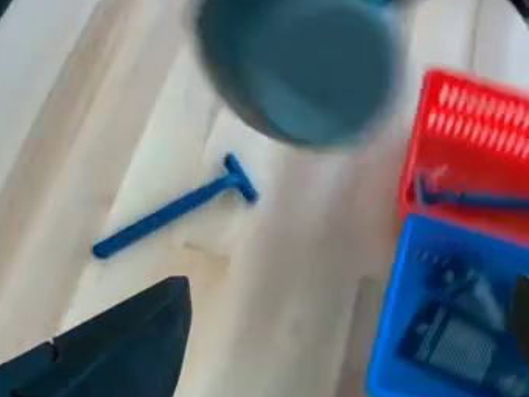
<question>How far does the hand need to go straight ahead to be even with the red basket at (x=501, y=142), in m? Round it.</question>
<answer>0.29 metres</answer>
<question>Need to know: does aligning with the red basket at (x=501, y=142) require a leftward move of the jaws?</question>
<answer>no</answer>
